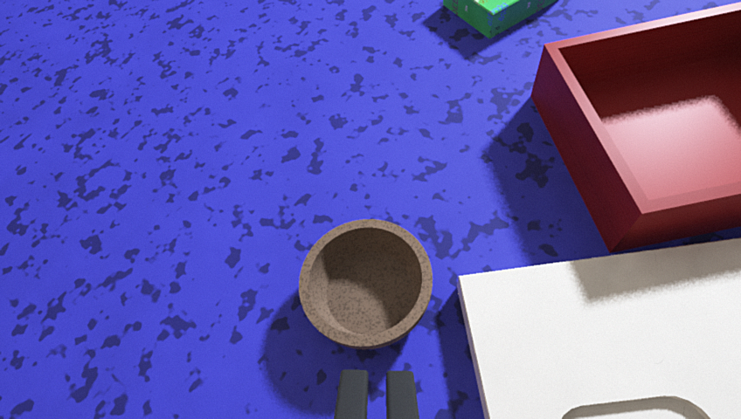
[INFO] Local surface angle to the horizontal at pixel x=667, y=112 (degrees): 0
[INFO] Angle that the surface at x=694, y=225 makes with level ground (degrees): 90
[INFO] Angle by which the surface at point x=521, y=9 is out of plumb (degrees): 0
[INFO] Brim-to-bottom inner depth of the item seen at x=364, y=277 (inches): 0.7
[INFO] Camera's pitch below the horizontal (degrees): 59
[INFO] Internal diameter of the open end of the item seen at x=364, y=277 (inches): 2.1
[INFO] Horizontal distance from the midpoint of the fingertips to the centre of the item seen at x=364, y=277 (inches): 2.2
